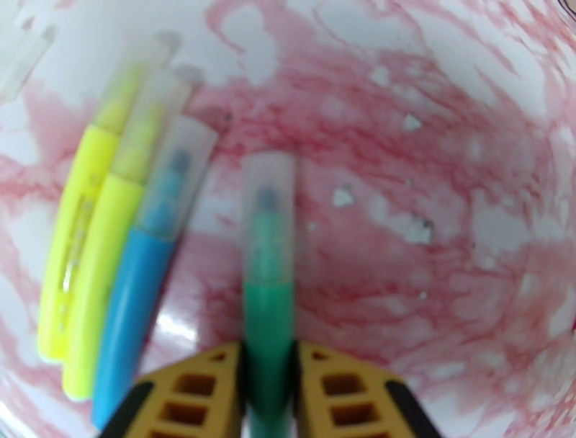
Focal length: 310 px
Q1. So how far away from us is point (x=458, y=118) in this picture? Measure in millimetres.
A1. 92

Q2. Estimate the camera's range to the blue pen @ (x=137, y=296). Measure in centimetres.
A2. 8.2

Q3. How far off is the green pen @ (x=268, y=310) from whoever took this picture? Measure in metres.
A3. 0.082

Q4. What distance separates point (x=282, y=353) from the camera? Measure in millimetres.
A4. 81

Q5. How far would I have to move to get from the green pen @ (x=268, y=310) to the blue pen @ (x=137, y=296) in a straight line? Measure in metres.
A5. 0.041

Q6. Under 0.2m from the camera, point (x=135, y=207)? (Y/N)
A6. Y.

